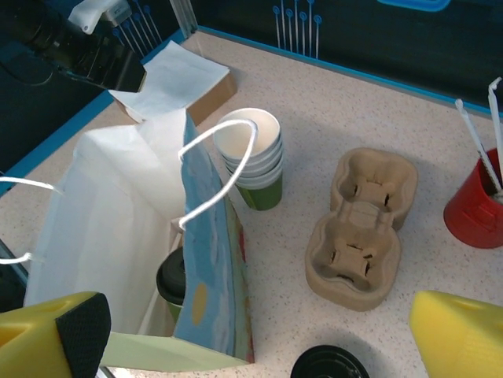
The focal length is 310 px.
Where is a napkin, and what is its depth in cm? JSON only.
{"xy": [181, 76], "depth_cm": 67.7}
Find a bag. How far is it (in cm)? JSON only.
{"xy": [114, 224], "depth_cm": 35.3}
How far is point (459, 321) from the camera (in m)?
0.071
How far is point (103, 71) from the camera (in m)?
0.414
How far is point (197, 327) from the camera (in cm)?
22.1
